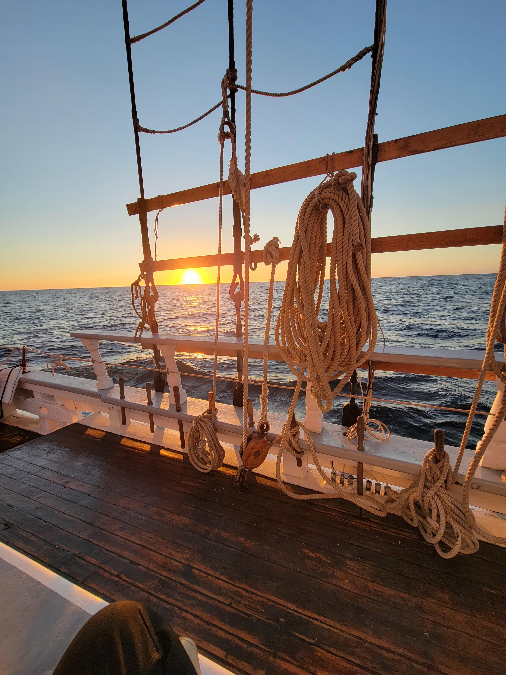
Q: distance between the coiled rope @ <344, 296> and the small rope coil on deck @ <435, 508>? 91 centimetres
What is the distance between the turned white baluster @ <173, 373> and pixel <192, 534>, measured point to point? 84 centimetres
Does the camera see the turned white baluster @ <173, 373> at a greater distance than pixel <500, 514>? yep
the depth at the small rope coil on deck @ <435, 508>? 135 centimetres
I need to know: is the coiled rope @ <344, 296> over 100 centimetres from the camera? yep
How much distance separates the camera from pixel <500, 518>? 139 centimetres
